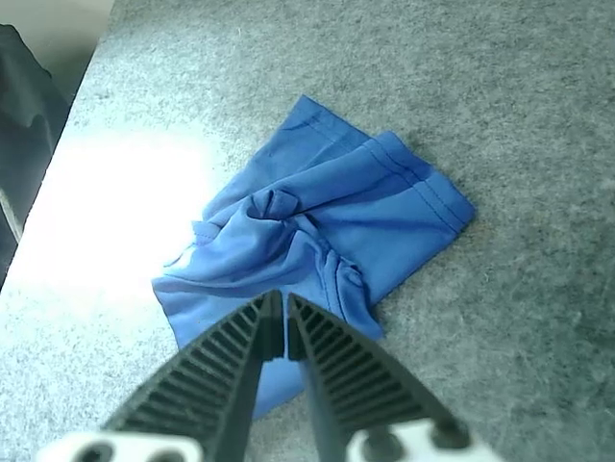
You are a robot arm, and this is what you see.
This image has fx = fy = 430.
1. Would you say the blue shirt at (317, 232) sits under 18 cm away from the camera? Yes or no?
No.
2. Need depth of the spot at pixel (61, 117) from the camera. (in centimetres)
49.6 cm.
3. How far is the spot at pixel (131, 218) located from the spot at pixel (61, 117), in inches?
8.0 in.
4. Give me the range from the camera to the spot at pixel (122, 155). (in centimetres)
41.9 cm.
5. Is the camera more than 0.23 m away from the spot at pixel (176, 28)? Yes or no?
Yes.
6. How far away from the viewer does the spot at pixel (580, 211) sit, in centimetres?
24.7 cm.
